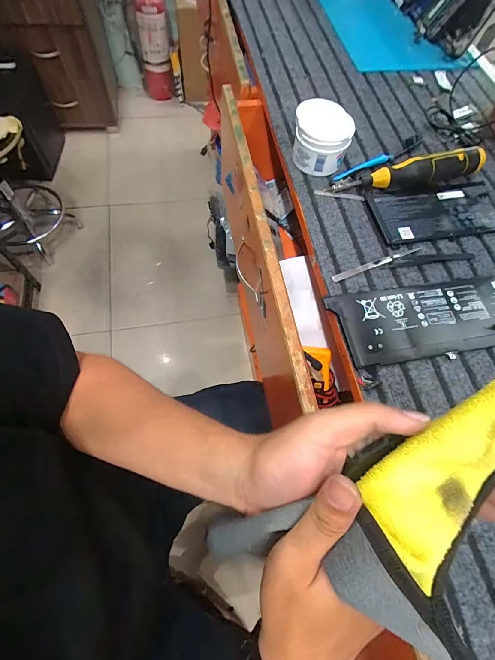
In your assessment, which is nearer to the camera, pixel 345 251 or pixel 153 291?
pixel 345 251

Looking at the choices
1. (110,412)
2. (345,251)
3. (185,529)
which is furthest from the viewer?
(185,529)

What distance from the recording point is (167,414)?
267mm

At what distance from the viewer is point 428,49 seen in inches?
25.12

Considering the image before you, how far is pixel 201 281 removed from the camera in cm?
129.2

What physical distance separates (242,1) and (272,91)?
11.86 inches

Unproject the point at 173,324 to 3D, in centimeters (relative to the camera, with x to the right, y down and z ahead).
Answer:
(-28.0, -2.2, 120.9)

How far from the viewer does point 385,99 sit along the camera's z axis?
56.2cm

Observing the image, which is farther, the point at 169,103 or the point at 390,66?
the point at 169,103

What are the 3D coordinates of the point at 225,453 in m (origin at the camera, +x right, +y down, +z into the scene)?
(-0.015, 0.085, 0.221)

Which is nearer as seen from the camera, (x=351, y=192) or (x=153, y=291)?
(x=351, y=192)

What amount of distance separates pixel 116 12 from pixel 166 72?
0.974ft

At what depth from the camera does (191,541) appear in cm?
90.4

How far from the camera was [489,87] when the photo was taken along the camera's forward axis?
0.602 m

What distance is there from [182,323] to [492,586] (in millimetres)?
1076

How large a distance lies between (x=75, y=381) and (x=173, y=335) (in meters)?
0.897

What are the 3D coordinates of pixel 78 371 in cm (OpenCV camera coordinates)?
(-16.5, 4.1, 31.5)

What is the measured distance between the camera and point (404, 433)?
7.38 inches

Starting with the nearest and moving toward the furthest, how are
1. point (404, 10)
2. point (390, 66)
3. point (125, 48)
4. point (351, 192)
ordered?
point (351, 192) < point (390, 66) < point (404, 10) < point (125, 48)

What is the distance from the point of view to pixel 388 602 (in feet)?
0.523

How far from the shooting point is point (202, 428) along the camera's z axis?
242 millimetres

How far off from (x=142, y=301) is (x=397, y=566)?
1215 mm

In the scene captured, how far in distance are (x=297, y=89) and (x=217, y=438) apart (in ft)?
1.948
